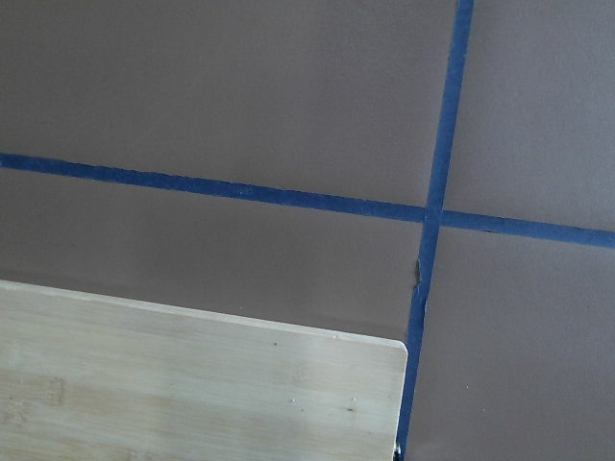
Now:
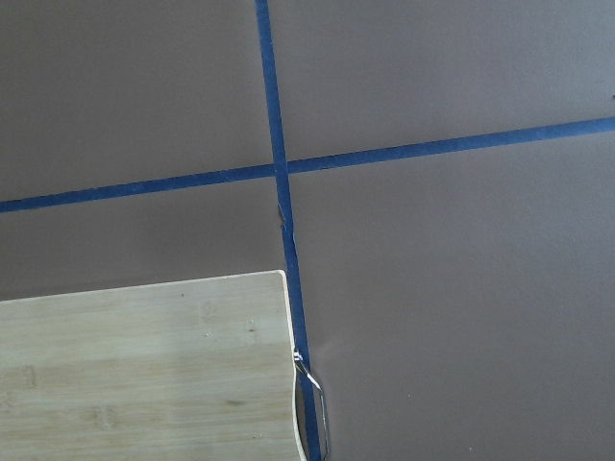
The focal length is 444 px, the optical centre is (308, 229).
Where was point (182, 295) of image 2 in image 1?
[273, 342]
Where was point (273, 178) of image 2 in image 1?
[420, 225]
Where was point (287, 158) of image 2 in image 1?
[445, 206]
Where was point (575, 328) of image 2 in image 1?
out of view
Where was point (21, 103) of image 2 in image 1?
[123, 45]
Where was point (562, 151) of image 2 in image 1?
out of view
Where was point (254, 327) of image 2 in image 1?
[354, 406]
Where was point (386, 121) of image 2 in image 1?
[582, 193]
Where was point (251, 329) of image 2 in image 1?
[350, 409]
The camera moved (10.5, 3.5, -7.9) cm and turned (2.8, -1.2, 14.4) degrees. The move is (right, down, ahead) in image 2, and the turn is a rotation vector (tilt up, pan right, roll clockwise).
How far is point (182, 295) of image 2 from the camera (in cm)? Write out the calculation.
Same point in image 1: (273, 342)
Lens distortion: small
With the camera's turn undone = (273, 342) rotated by (-2.8, 1.2, -14.4) degrees = (314, 369)
Disparity in x = 314 - 182 = 132 px
Pixels from centre = 314 - 308 = 6 px
Depth = (focal length * move right - pixels from centre * move ahead) / disparity = (444 * 10.5 - 6 * (-7.9)) / 132 = (4662 - (-47.4)) / 132 = 4709.4 / 132 = 35.7 cm
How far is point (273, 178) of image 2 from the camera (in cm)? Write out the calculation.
Same point in image 1: (420, 225)
Lens distortion: small
With the camera's turn undone = (420, 225) rotated by (-2.8, 1.2, -14.4) degrees = (428, 217)
Disparity in x = 428 - 273 = 155 px
Pixels from centre = 428 - 308 = 120 px
Depth = (focal length * move right - pixels from centre * move ahead) / disparity = (444 * 10.5 - 120 * (-7.9)) / 155 = (4662 - (-948)) / 155 = 5610 / 155 = 36.2 cm
